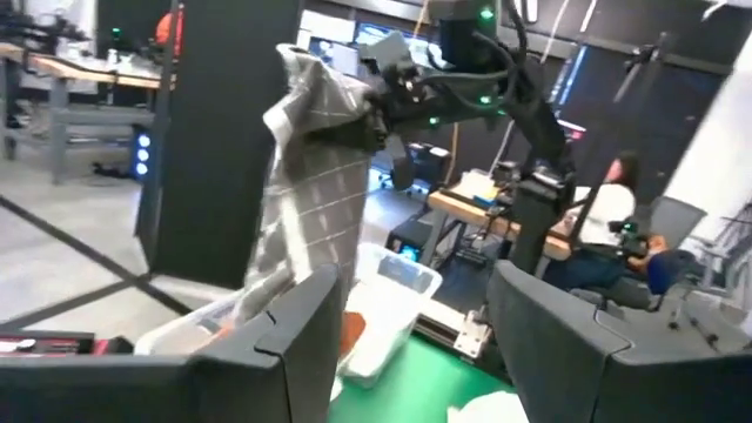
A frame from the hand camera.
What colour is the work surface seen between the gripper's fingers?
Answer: Green
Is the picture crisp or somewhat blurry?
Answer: Somewhat blurry
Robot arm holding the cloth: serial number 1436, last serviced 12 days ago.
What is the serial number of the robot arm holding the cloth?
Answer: 1436
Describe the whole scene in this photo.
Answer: In a workshop or lab, a black robot arm holds up a grey checked cloth over a clear plastic bin beside a green surface. The dark fingers of the camera's own gripper fill the bottom of the view. Behind them are wooden-topped workbenches, equipment and a person seated on a chair.
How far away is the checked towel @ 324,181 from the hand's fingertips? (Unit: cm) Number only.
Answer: 30.1
